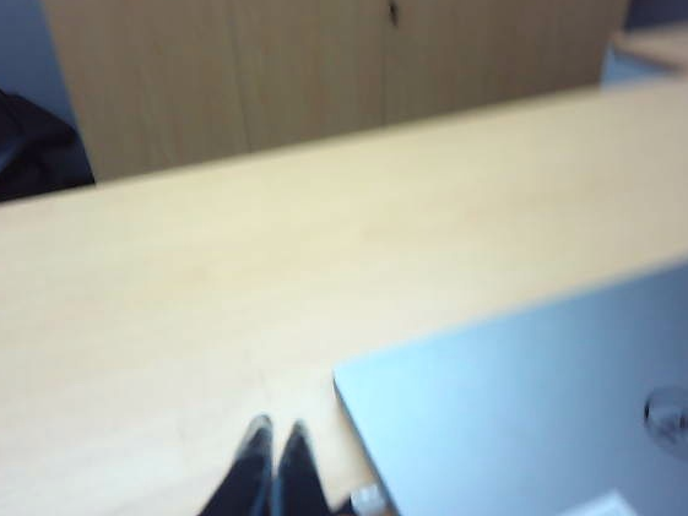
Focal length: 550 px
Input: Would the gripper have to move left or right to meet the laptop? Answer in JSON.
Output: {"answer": "right"}
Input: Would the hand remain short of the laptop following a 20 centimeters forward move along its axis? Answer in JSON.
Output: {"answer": false}
